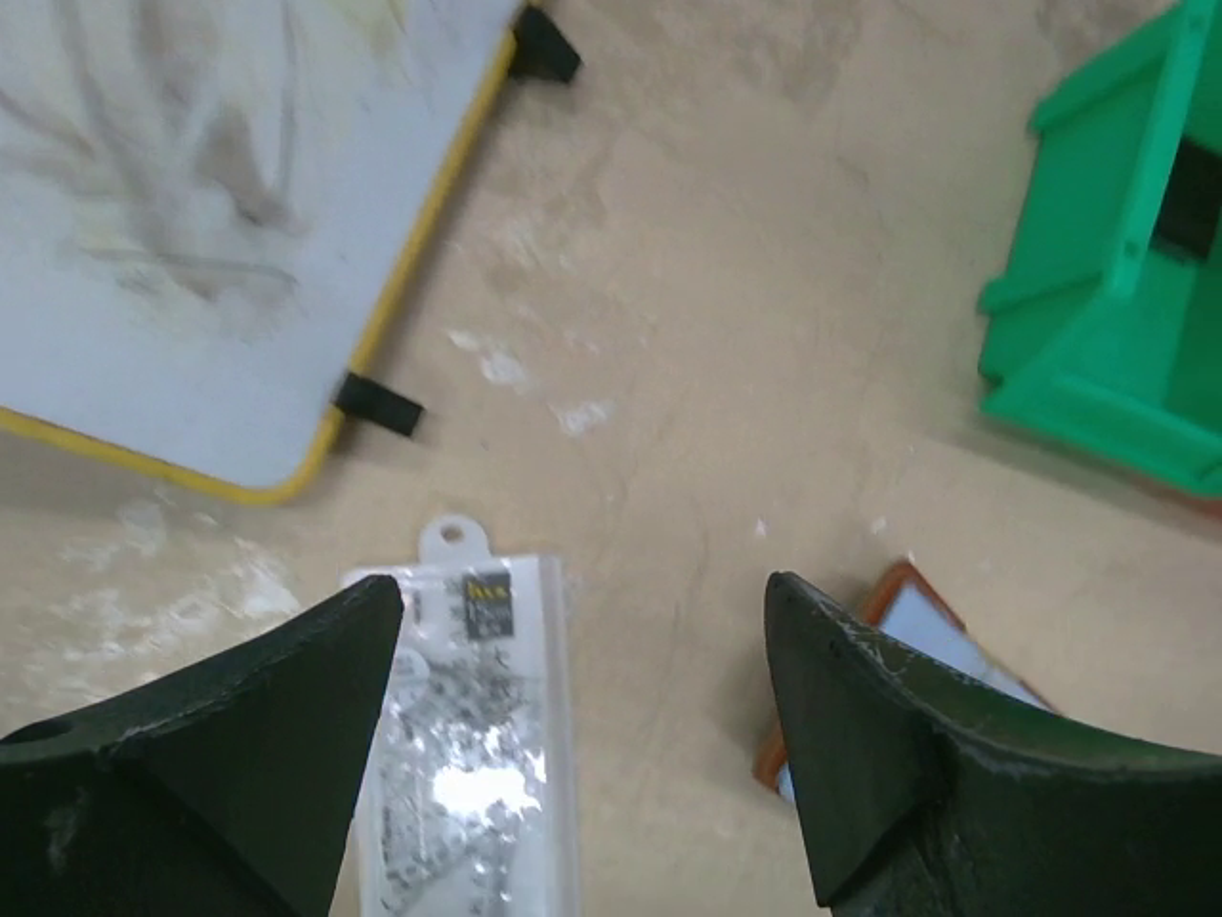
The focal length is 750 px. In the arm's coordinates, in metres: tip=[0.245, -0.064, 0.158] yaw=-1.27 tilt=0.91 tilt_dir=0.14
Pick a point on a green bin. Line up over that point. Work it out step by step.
Green bin: pixel (1100, 358)
Where the gripper would land: (522, 552)
Error right in the picture ≈ 0.268 m
Error up in the picture ≈ 0.087 m
Picture right, in the arm's axes = (cos(yaw), sin(yaw)) = (cos(-1.27), sin(-1.27)) = (0.296, -0.955)
Picture up, in the arm's axes = (-sin(yaw), cos(yaw)) = (0.955, 0.296)
Move = error right × picture right + error up × picture up = 0.268 × (0.296, -0.955) + 0.087 × (0.955, 0.296) = (0.162, -0.230) m
New position = tip + move = (0.245, -0.064) + (0.162, -0.230) = (0.407, -0.294) m
Distance to move = √(0.162² + (-0.230)²) = 0.281 m
Already lined up (within 0.02 m)? 0.281 ≥ 0.02, so no
